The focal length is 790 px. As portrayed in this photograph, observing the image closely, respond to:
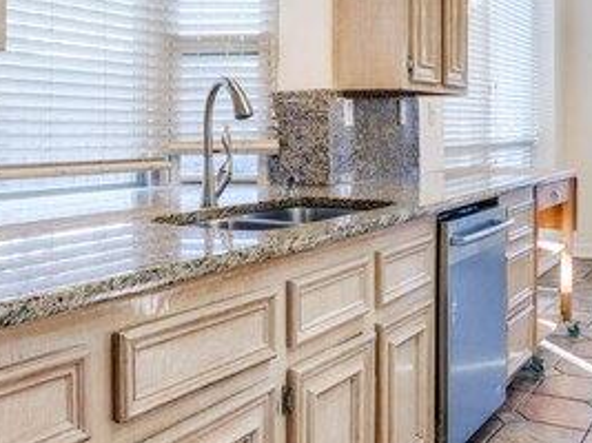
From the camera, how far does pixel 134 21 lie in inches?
106

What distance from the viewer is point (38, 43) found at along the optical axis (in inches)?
92.7

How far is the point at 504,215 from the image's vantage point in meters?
2.79

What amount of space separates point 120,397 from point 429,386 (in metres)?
1.31

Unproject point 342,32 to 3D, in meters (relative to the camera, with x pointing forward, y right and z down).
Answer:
(2.98, 0.18, -0.73)

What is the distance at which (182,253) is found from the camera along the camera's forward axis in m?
1.44

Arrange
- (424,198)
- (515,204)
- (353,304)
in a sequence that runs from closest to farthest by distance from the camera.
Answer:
(353,304), (424,198), (515,204)

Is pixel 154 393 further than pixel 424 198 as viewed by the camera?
No

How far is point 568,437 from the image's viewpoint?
9.21 feet

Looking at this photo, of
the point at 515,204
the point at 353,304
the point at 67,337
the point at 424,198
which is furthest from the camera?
the point at 515,204

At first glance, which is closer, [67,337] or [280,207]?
[67,337]

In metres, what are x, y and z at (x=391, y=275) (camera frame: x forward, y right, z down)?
(2.11, 0.26, 0.14)

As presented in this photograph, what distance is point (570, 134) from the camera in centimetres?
617

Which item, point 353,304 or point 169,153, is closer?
point 353,304

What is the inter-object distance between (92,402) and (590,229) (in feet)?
18.4

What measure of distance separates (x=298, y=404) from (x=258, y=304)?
0.90ft

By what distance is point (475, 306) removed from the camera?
8.44 ft

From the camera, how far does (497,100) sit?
500 cm

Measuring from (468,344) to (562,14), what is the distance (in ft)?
14.1

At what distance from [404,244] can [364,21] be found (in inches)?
44.4

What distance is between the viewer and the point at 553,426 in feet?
9.53

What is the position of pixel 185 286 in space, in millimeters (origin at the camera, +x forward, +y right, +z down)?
(1384, -187, 108)

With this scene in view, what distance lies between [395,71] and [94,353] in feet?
6.41
